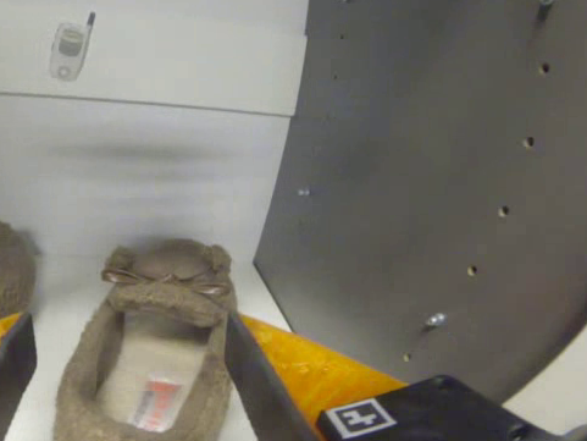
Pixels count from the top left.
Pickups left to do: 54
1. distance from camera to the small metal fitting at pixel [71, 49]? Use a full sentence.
The camera depth at the small metal fitting at pixel [71, 49] is 8.6 inches.
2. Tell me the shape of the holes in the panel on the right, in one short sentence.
The holes are round.
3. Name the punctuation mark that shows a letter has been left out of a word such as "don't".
The apostrophe
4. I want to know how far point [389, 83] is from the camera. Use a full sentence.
From the viewpoint of this photo, point [389, 83] is 8.4 inches away.
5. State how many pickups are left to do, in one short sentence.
There are 54 pickups left to do.
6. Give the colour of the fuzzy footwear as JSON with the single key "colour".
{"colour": "brown"}
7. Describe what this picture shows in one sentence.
A gripper with orange and black parts reaches towards fuzzy brown slippers on a white surface beside a dark grey panel with a row of holes.
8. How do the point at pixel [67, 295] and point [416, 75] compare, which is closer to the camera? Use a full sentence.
The nearer to the camera, of the point at pixel [67, 295] and point [416, 75], is point [416, 75].
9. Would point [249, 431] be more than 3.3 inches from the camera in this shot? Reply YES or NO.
YES
